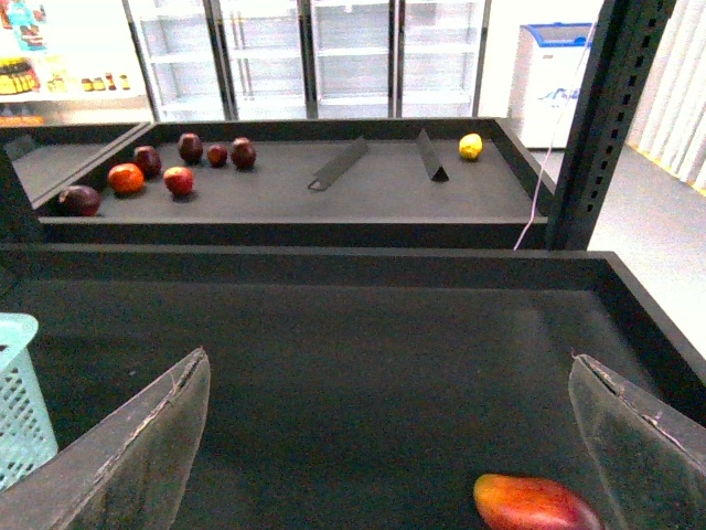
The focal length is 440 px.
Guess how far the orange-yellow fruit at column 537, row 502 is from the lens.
0.428 meters
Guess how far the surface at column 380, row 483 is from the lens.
0.491 meters
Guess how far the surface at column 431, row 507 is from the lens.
0.463 meters
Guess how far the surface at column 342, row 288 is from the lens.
0.808 meters
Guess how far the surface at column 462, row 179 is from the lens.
1.231 meters
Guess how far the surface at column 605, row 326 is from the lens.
0.709 meters
